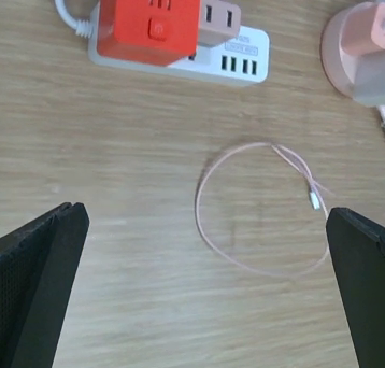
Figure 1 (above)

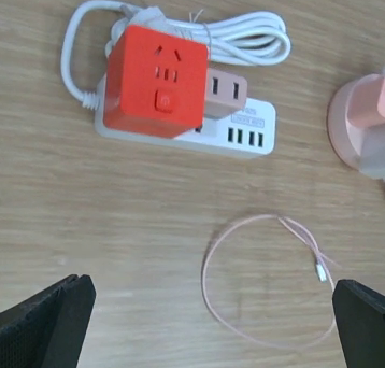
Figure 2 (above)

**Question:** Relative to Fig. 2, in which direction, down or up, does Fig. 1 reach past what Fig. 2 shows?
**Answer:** Down

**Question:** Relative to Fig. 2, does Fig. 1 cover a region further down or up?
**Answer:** Down

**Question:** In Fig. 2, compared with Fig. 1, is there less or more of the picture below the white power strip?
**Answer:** Less

